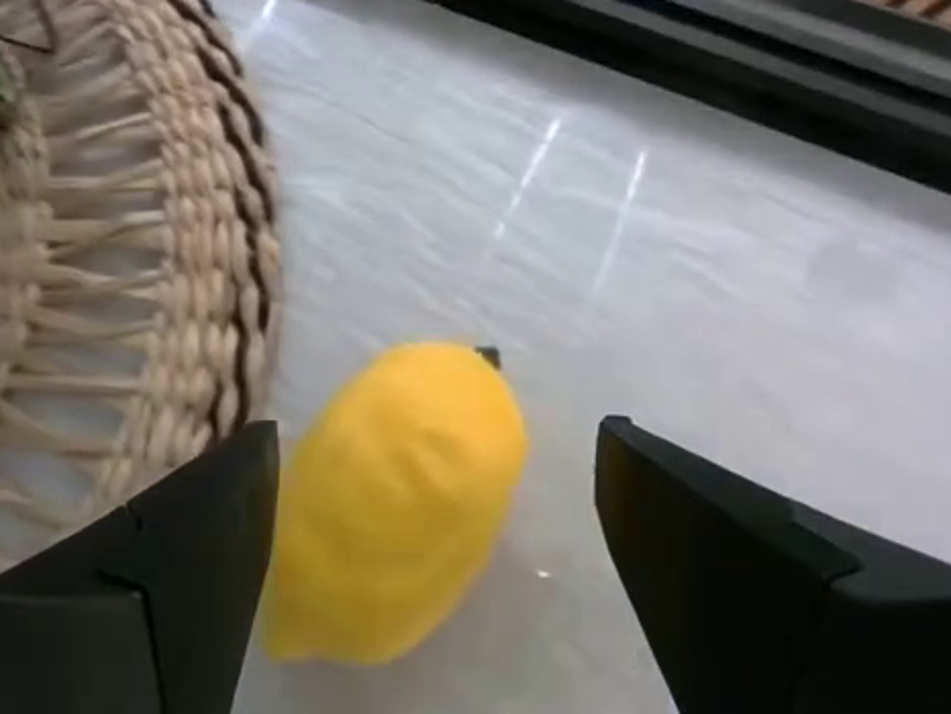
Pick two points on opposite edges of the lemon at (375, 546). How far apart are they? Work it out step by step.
Actual size ≈ 6.1 cm
Endpoints: (336, 660), (447, 344)
Size in pixels = √((447 − 336)² + (660 − 344)²) = 335 px
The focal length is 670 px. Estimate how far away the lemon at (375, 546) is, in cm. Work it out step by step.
Depth = focal length × actual size / size in pixels = 670 × 6.1 / 335 = 12.2 cm
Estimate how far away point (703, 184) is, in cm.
18.0
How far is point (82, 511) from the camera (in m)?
0.153
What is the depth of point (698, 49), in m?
0.182
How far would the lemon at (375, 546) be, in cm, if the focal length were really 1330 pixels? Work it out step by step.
Depth = focal length × actual size / size in pixels = 1330 × 6.1 / 335 = 24.2 cm
